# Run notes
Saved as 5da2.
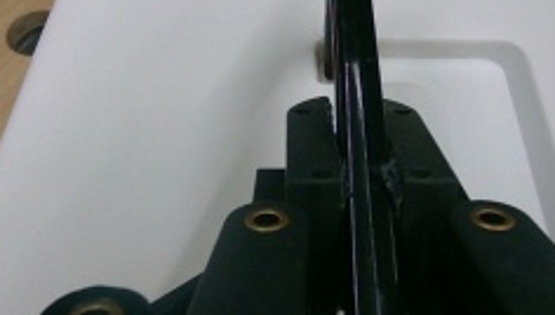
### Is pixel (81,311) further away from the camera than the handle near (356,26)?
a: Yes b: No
b: No

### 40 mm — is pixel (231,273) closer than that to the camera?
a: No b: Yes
a: No

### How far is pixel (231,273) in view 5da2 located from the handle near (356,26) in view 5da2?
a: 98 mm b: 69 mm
b: 69 mm

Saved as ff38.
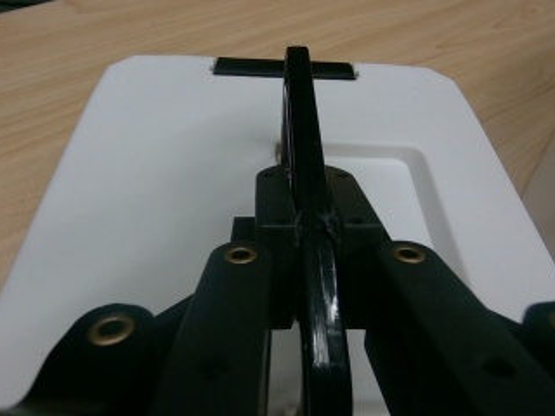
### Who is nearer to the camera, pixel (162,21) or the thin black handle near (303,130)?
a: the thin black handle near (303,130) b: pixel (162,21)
a: the thin black handle near (303,130)

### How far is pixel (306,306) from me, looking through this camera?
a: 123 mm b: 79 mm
b: 79 mm

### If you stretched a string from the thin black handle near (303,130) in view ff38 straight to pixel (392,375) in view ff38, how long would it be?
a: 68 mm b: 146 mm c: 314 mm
a: 68 mm

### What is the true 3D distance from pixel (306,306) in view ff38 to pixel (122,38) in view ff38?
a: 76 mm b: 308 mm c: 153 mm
b: 308 mm

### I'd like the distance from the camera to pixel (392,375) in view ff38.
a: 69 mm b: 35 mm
a: 69 mm

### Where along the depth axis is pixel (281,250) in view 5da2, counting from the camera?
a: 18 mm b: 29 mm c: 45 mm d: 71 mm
d: 71 mm

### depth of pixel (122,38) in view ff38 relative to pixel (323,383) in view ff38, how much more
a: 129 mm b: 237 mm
b: 237 mm

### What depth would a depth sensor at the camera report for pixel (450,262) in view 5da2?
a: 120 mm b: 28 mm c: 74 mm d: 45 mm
c: 74 mm

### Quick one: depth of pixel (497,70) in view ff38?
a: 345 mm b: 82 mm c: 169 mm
a: 345 mm

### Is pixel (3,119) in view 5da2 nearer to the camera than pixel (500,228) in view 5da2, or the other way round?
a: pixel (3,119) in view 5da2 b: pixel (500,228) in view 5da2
b: pixel (500,228) in view 5da2

